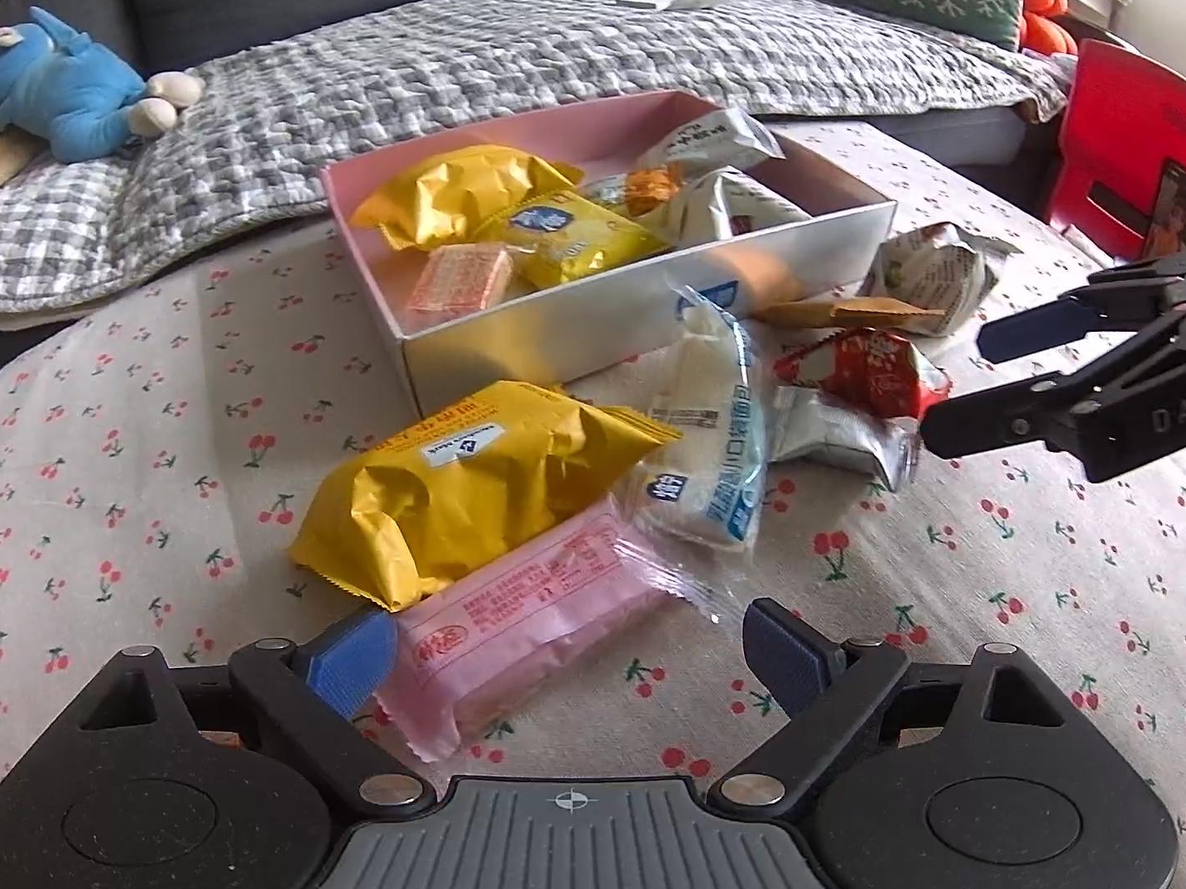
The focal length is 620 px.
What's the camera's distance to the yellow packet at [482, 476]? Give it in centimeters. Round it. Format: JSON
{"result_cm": 17}
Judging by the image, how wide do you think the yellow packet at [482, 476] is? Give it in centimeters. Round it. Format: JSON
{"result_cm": 5}
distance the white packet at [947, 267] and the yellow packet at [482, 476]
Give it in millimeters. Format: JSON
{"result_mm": 220}
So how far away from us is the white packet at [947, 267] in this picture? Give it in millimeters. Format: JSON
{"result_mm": 230}
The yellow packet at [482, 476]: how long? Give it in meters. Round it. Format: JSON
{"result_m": 0.10}
